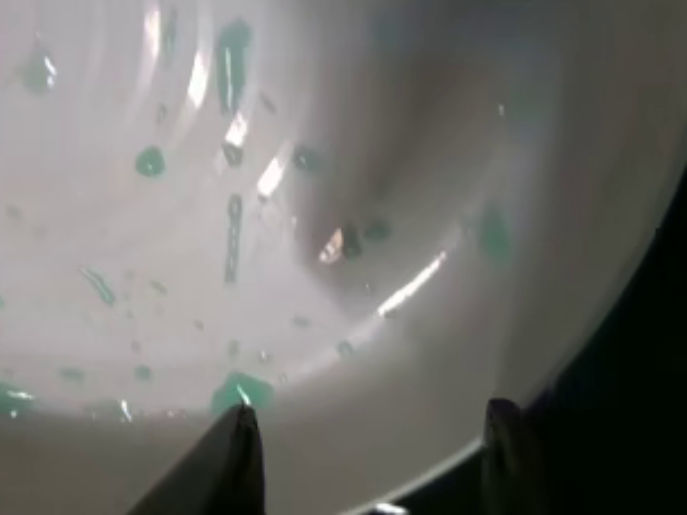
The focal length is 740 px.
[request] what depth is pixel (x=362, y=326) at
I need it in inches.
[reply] Approximately 4.3 inches
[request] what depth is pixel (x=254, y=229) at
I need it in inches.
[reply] Approximately 4.1 inches
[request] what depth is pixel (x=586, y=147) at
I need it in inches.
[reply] Approximately 3.4 inches
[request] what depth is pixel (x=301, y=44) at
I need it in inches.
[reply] Approximately 3.5 inches
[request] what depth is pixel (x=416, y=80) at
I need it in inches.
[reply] Approximately 3.5 inches
